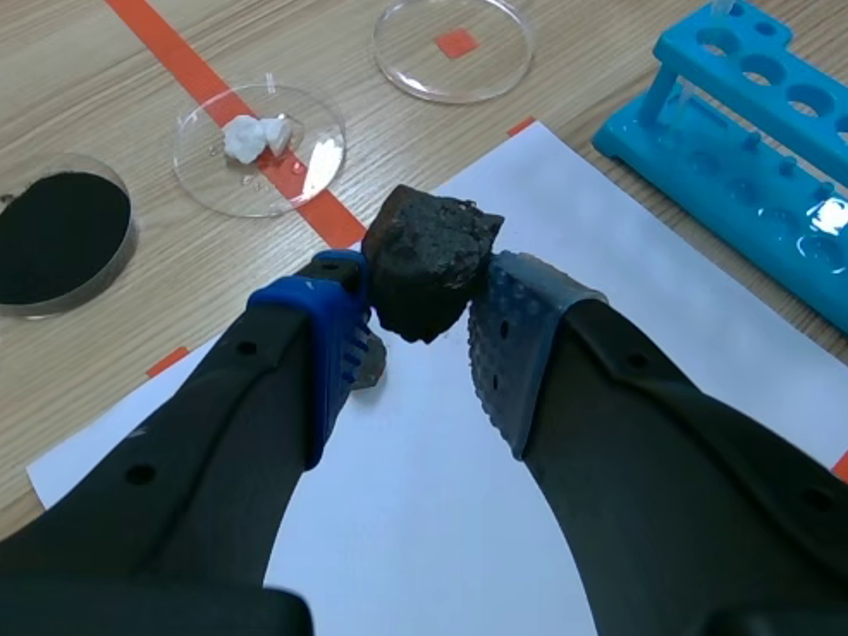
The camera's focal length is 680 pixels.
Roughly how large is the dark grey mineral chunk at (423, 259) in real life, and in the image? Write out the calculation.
True size: about 2.8 cm
Endpoints: (389, 328), (453, 199)
Size in the image = sqrt((453 - 389)^2 + (328 - 199)^2) = 144 px
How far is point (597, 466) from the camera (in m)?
0.095
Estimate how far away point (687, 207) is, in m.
0.315
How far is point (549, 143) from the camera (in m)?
0.346
